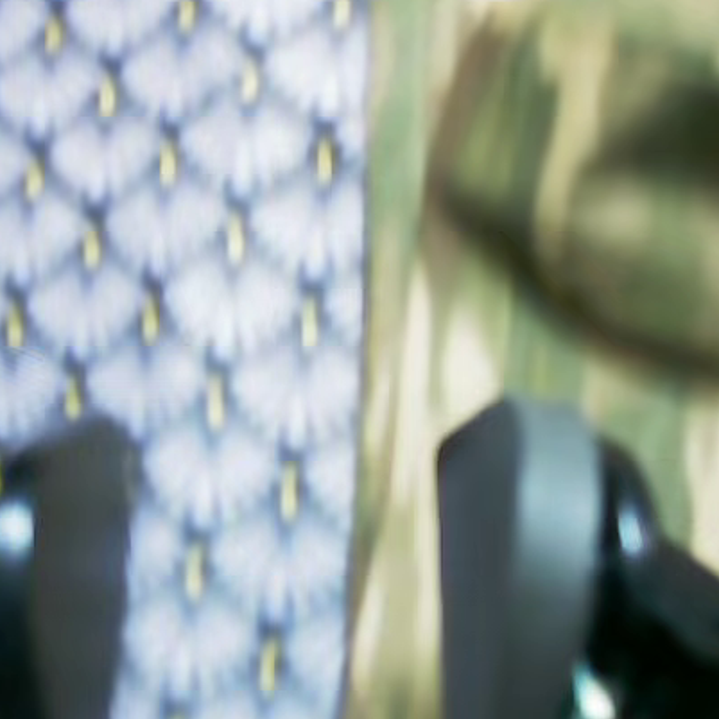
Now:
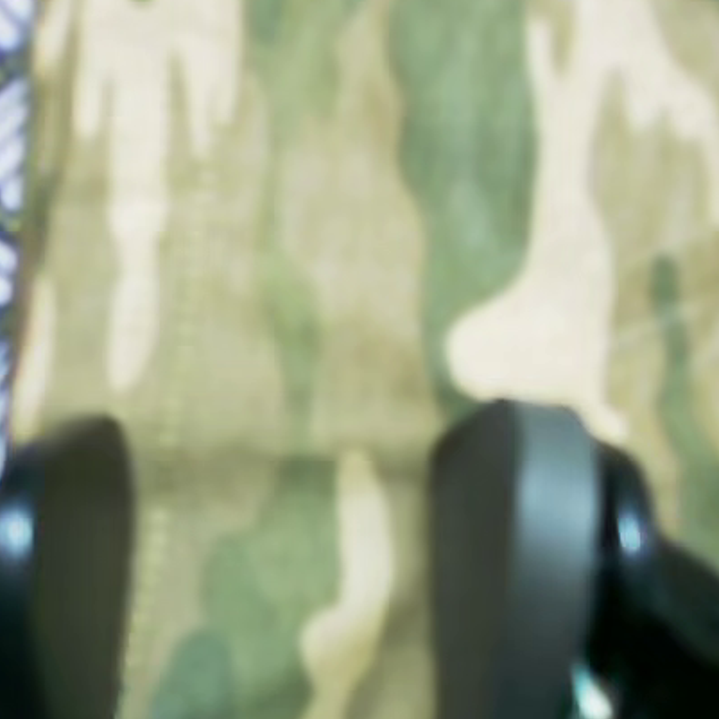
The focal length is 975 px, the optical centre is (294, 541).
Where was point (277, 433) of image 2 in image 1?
hidden
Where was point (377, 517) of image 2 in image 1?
out of view
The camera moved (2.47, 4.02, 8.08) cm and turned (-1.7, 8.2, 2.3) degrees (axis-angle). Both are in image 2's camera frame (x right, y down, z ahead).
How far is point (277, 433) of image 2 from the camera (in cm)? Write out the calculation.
Same point in image 1: hidden, so can't triangulate
Depth ≈ 11.6 cm
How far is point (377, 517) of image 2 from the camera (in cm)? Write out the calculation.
Same point in image 1: out of view, so can't triangulate
Depth ≈ 11.4 cm
